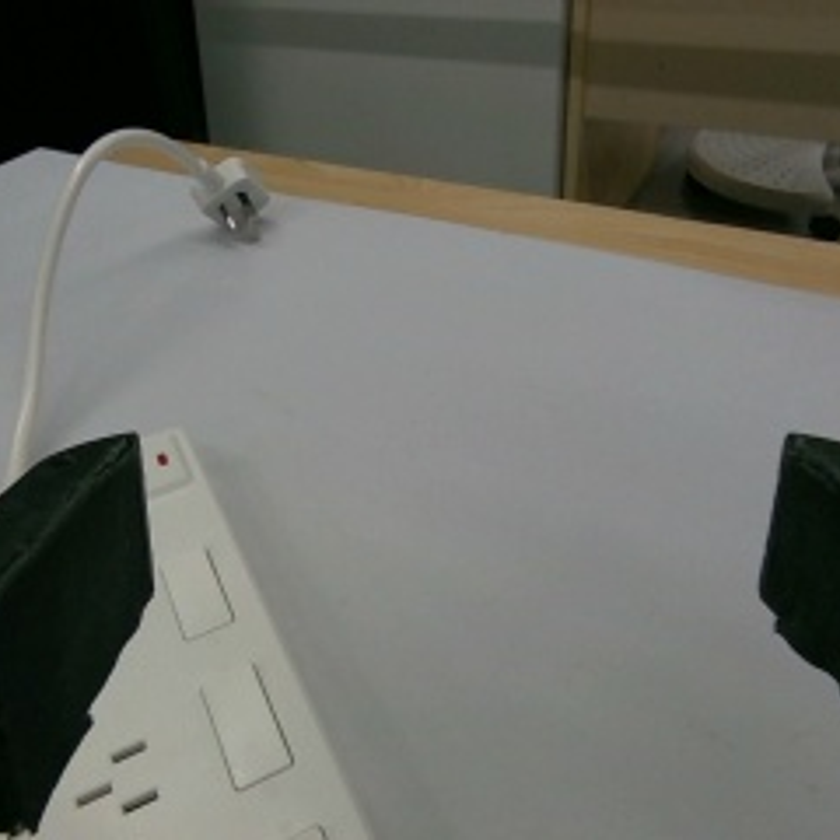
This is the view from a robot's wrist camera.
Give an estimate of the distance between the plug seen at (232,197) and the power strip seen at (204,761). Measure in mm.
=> Approximately 319 mm.
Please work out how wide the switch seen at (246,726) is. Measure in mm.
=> Approximately 13 mm.
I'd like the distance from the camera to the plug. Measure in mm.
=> Approximately 416 mm.
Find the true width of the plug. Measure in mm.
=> Approximately 38 mm.
